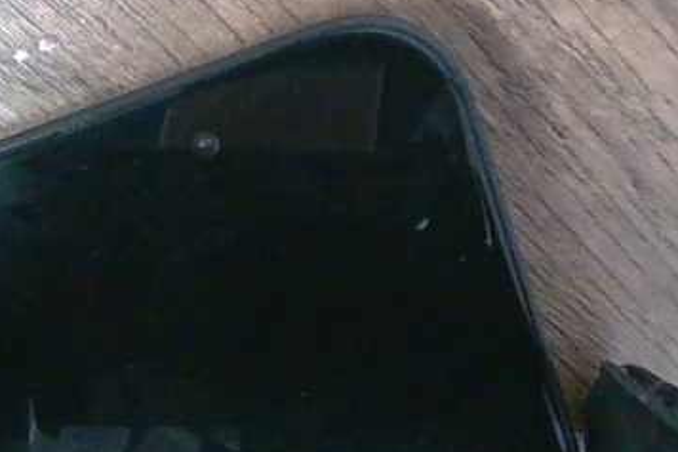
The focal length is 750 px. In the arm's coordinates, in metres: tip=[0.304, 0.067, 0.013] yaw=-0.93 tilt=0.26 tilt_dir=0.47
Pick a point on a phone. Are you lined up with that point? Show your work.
Phone: pixel (210, 321)
Going straight down, the gripper lands at: (263, 407)
Offset right in the image: about -0.007 m
Offset up in the image: about 0.015 m
Image right, in the arm's axes = (cos(yaw), sin(yaw)) = (cos(-0.93), sin(-0.93)) = (0.598, -0.802)
Image up, in the arm's axes = (-sin(yaw), cos(yaw)) = (0.802, 0.598)
Move = offset right * image right + offset up * image up = -0.007 * (0.598, -0.802) + 0.015 * (0.802, 0.598) = (0.008, 0.015) m
New position = tip + move = (0.304, 0.067) + (0.008, 0.015) = (0.312, 0.082) m
Length of the move = sqrt(0.008^2 + 0.015^2) = 0.017 m
Lined up (within 0.02 m)? 0.017 < 0.02, so yes
